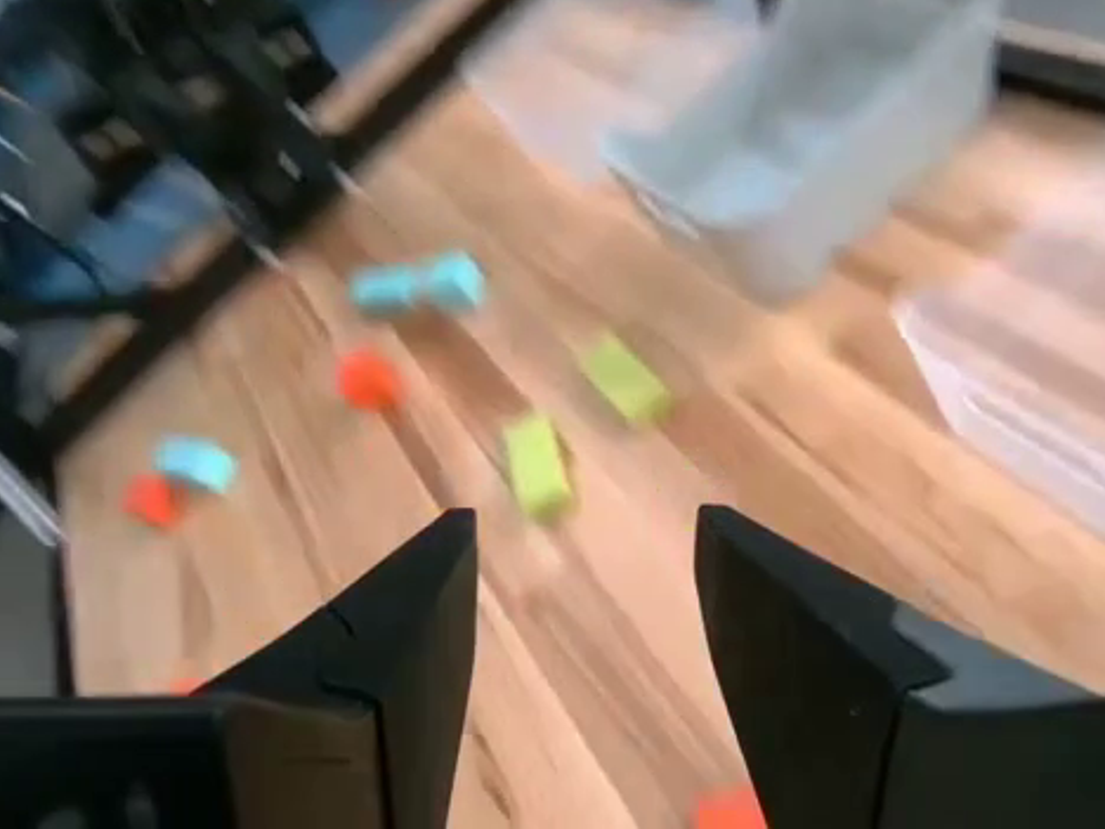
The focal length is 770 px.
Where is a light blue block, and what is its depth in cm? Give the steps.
Pixel: (192, 461)
Opposite edges: (159, 450), (234, 473)
Apparent size = sqrt((234 - 159)**2 + (473 - 450)**2) = 78 px
Actual size ~ 6.8 cm
Distance = focal length * actual size / apparent size = 770 * 6.8 / 78 = 67.1 cm
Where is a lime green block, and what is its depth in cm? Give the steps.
Pixel: (534, 449)
Opposite edges: (523, 419), (549, 517)
Apparent size = sqrt((549 - 523)**2 + (517 - 419)**2) = 101 px
Actual size ~ 6.4 cm
Distance = focal length * actual size / apparent size = 770 * 6.4 / 101 = 48.8 cm
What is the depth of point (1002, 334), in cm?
37.4
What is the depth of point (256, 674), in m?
0.062
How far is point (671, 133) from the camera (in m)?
0.496
